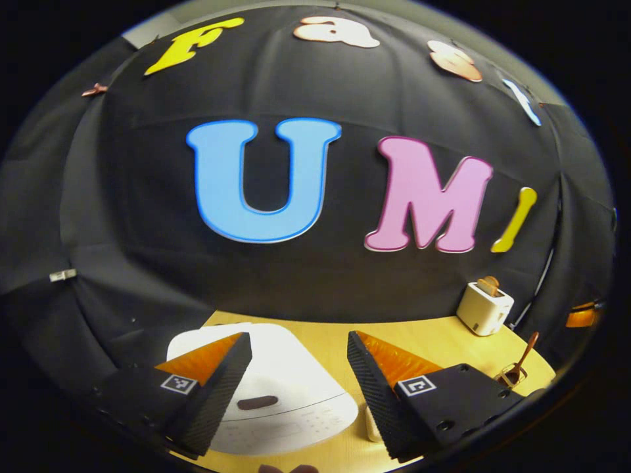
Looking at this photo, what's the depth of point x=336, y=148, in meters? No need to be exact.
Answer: Around 0.40 meters.
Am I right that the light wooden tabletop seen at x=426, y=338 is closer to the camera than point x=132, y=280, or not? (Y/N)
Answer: N.
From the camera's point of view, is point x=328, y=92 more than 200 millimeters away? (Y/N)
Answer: Y.
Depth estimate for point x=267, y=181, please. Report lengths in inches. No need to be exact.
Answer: Around 16 inches.
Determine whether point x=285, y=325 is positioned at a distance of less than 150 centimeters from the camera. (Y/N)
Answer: Y.
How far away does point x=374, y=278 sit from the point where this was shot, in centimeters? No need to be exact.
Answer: Around 55 centimeters.
